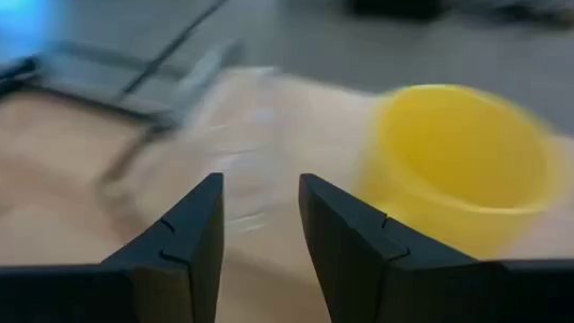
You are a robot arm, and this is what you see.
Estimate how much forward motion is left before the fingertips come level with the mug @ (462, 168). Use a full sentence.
The gripper's remaining advance to be level with the mug @ (462, 168) is 8.3 cm.
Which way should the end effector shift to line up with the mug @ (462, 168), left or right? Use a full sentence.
With the gripper as reference, the mug @ (462, 168) sits to the right.
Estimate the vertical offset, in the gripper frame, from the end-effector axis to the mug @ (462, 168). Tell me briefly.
Go 3.5 cm down.
